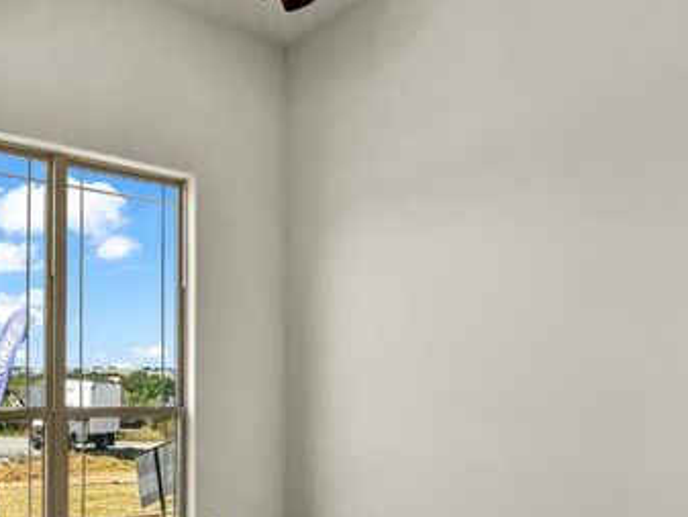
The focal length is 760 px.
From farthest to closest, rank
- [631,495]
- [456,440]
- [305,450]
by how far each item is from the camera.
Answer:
[305,450], [456,440], [631,495]

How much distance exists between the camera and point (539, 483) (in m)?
3.30

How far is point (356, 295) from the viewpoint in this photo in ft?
13.6

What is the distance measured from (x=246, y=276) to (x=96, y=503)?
1.53 m

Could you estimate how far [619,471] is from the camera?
310 centimetres

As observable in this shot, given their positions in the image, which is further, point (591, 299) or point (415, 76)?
point (415, 76)

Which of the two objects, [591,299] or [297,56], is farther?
[297,56]

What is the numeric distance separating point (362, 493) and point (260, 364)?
3.02 ft

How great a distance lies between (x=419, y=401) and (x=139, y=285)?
1.53 m

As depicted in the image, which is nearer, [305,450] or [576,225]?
[576,225]

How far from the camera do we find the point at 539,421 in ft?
11.0

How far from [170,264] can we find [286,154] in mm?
1045

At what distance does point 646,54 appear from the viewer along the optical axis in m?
3.28

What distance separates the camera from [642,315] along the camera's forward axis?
3.13 meters

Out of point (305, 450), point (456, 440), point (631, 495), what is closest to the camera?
point (631, 495)

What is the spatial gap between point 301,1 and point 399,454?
2.13 metres

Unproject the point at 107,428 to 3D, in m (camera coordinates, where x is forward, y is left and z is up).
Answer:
(3.62, 1.20, -0.86)

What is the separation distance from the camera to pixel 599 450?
3.16 metres

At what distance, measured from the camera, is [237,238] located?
14.2 ft

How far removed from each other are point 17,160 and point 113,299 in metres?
0.82

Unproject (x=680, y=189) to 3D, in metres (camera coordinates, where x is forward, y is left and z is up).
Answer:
(3.12, -1.15, 0.21)

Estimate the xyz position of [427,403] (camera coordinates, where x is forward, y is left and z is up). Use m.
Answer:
(3.74, -0.38, -0.71)

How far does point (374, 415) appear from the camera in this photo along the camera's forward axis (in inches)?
156
